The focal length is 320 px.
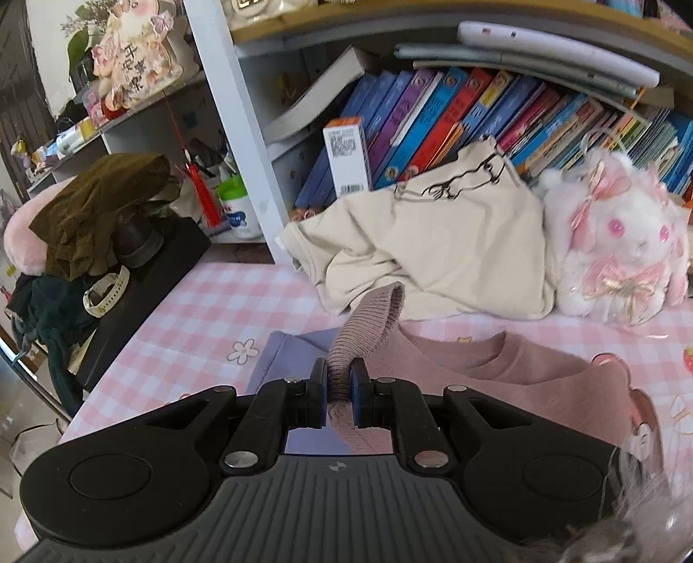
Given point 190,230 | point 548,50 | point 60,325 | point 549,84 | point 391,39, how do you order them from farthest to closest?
point 190,230
point 60,325
point 391,39
point 549,84
point 548,50

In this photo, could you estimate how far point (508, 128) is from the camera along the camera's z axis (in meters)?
0.317

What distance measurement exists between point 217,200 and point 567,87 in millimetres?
549

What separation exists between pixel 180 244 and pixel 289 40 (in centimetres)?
38.2

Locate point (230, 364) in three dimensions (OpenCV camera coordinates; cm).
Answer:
(-12.0, 8.7, 35.2)

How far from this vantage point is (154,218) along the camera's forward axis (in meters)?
0.527

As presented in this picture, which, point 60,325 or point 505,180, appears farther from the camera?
point 60,325

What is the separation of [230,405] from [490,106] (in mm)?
404

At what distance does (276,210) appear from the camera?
1.375 ft

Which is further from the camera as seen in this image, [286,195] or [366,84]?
[286,195]

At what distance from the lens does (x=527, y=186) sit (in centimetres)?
31.5

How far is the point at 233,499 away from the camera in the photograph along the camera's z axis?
1.77 inches

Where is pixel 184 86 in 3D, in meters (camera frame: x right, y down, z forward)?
(-0.227, -0.307, 0.382)

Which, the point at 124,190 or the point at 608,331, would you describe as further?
the point at 124,190

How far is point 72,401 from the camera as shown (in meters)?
0.377

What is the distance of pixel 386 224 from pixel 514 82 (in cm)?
24.2

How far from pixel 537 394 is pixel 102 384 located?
0.531 metres

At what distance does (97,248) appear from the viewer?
40.6cm

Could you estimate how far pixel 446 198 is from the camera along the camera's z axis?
0.359m

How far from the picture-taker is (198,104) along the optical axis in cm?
65.8

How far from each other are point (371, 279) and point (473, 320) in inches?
4.81

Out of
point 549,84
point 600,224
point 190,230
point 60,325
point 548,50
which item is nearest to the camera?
point 548,50

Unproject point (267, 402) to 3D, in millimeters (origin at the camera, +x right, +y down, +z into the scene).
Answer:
(-18, 30, 81)
